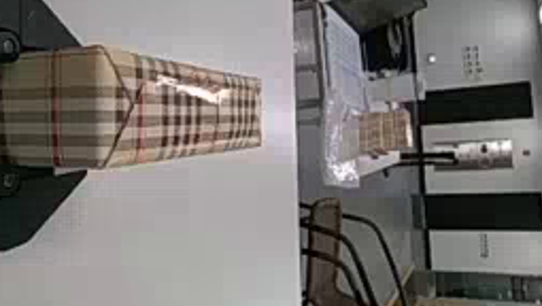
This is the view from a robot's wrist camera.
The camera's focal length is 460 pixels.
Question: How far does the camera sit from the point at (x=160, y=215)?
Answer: 316 mm.

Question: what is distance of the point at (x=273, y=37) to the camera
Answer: 521 mm.

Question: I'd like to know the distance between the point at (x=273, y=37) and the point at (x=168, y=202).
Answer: 268 mm.

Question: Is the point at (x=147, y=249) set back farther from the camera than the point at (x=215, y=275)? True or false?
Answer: False.

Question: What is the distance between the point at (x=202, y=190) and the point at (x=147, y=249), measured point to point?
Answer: 78 mm.

